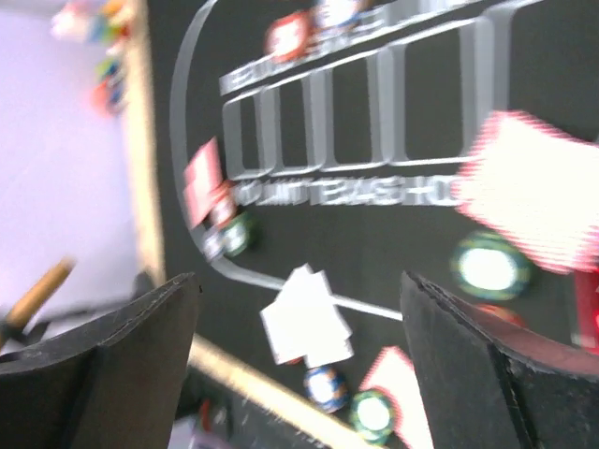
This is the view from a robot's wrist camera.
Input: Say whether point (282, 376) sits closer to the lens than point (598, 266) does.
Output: no
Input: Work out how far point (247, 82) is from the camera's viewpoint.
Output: 46.2 cm
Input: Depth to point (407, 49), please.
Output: 30.3 cm
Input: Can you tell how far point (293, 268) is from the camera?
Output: 43.7 cm
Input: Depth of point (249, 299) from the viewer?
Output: 51.2 cm
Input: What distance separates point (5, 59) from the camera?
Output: 70.0 cm
